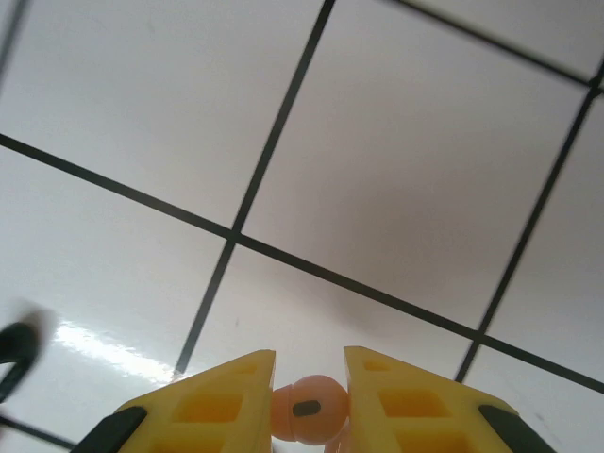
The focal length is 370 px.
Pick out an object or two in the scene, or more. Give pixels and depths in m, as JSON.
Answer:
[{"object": "tiled table", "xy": [396, 142], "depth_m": 0.135}, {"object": "pink earbud", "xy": [307, 408], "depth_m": 0.088}]

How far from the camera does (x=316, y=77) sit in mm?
133

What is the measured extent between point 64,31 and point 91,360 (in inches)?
4.73

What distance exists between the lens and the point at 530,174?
0.136 meters

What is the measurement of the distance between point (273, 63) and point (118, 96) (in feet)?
0.186

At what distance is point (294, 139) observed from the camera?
0.134m

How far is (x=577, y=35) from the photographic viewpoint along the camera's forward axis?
132mm

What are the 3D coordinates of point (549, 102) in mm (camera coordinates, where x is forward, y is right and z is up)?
(134, 90, 46)

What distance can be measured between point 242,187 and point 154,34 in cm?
6.2

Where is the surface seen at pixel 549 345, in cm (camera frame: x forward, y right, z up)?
(14.1, 9.5, -4.4)

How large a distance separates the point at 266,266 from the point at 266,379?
67 mm

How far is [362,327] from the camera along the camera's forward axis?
5.50 inches

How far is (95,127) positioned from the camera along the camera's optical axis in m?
0.134

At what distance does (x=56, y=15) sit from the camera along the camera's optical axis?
13.1 cm

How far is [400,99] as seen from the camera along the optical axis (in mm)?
133
